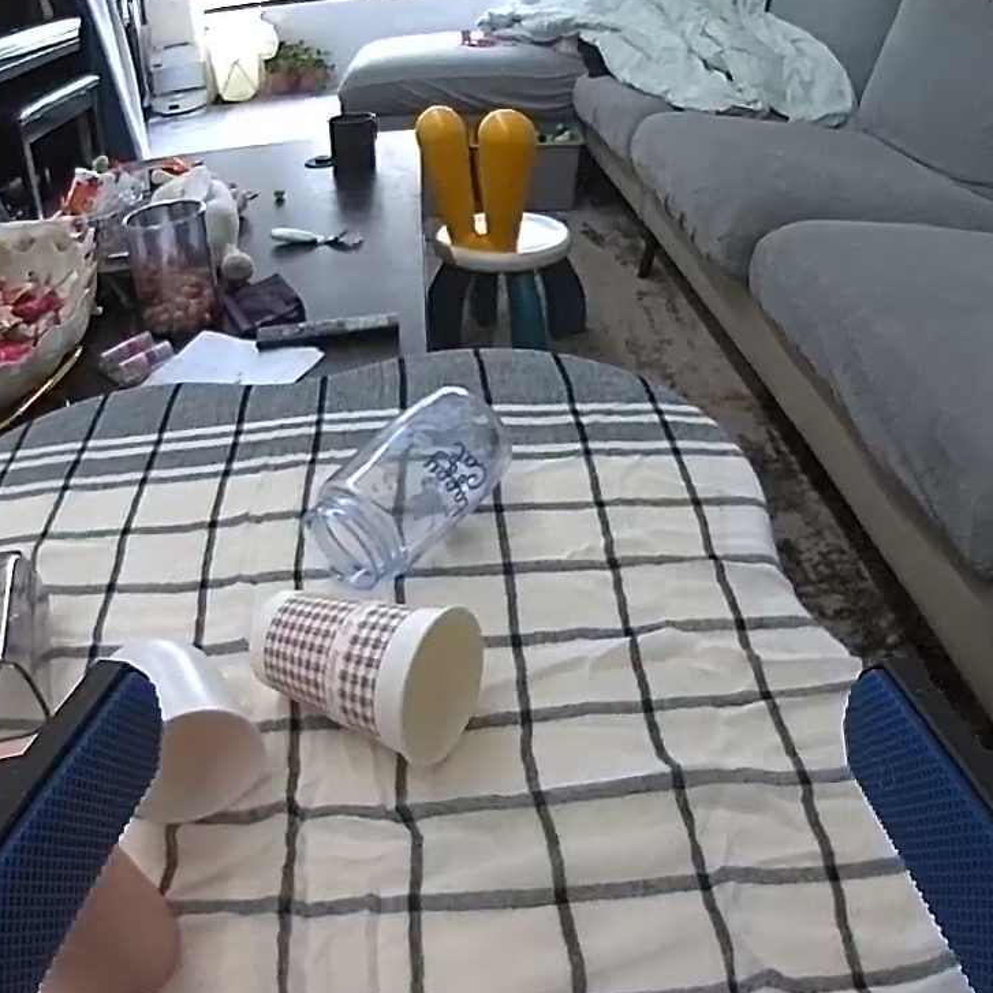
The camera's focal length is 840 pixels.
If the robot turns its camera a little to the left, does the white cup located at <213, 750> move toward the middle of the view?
Yes.
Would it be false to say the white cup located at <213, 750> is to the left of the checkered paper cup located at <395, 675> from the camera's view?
No.
